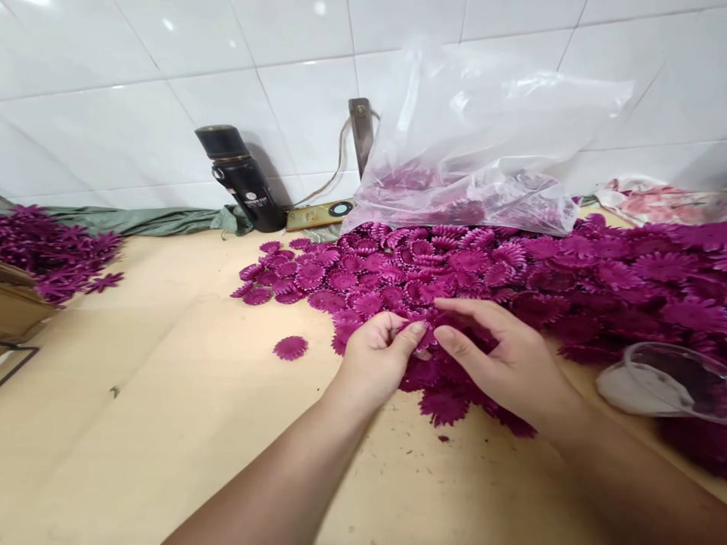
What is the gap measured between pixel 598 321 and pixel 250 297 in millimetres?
432

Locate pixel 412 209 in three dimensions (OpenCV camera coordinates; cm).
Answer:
(7.1, -12.0, 33.9)

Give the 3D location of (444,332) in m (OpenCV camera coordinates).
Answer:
(0.057, 0.057, 0.165)

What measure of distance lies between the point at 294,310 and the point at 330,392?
0.623 ft

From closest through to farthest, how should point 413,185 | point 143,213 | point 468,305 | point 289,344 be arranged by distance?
point 468,305 < point 289,344 < point 413,185 < point 143,213

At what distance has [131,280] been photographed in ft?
1.552

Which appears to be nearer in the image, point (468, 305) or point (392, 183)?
point (468, 305)

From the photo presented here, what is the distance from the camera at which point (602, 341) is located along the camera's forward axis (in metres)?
0.239

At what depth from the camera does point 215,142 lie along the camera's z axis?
0.387 metres

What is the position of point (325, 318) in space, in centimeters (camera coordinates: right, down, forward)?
(-5.2, 8.4, 32.7)

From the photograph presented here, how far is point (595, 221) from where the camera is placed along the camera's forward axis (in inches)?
12.02

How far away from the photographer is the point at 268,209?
0.494m

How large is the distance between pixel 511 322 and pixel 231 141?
1.670 ft

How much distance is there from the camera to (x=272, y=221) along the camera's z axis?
1.703ft

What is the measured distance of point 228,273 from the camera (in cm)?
44.2

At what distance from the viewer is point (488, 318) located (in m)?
0.177

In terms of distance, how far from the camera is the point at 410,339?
195 mm

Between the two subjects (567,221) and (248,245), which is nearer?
(567,221)

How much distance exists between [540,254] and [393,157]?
0.267m

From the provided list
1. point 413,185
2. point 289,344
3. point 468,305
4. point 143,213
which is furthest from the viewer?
point 143,213

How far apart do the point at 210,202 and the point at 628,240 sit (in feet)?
2.546

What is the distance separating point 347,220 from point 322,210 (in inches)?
5.19

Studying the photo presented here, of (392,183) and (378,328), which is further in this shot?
(392,183)
